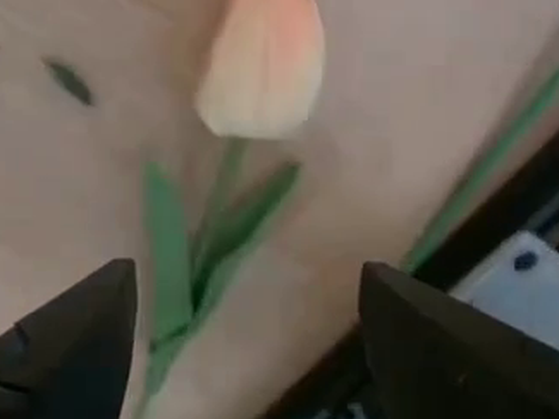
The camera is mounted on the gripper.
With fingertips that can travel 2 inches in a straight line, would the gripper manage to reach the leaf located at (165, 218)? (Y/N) N
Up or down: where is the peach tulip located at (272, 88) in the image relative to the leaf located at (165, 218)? up
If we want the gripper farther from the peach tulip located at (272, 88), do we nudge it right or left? left
